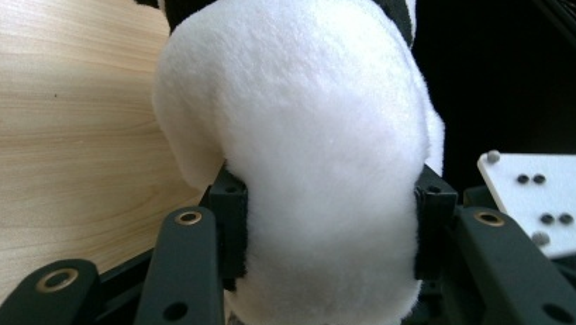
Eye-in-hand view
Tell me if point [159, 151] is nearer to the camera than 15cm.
No
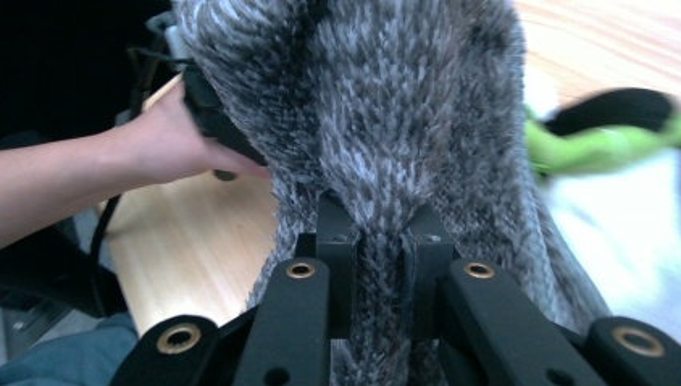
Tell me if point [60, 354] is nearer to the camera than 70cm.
Yes
